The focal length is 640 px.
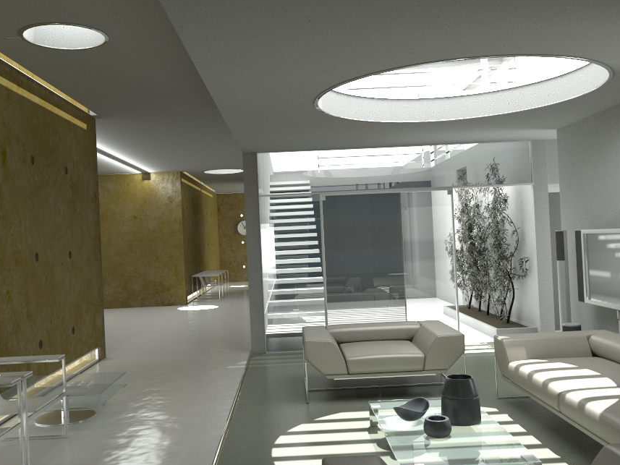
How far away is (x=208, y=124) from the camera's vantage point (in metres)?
9.69

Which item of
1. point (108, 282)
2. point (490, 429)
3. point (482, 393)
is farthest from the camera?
point (108, 282)

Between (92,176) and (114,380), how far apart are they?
3.67 metres

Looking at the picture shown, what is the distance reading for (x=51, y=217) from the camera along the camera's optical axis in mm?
6989

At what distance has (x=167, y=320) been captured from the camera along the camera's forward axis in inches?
504

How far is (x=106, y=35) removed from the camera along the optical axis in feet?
17.5

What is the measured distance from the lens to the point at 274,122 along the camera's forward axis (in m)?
6.49

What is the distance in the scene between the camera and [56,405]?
5.46 meters

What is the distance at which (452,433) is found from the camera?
421 centimetres

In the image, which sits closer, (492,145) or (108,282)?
(492,145)

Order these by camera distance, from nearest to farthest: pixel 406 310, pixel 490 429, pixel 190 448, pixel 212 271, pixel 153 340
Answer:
pixel 490 429 → pixel 190 448 → pixel 406 310 → pixel 153 340 → pixel 212 271

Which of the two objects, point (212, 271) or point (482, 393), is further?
point (212, 271)

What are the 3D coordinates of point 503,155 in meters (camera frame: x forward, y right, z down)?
(8.74, 2.61, -1.05)

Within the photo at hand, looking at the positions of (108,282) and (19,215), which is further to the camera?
(108,282)

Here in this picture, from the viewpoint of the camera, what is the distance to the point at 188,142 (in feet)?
37.2

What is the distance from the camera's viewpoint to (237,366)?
776 centimetres

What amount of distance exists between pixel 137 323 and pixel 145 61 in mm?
7357

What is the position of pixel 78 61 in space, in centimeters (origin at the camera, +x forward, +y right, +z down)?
(604, -220, -163)

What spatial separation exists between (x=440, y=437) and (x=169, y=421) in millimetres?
2456

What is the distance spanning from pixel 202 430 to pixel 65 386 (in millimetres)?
1166

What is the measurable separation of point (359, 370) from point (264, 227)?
3240mm

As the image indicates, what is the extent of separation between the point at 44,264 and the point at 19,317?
32.9 inches

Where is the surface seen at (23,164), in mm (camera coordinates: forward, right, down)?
(6293, -2843, -675)
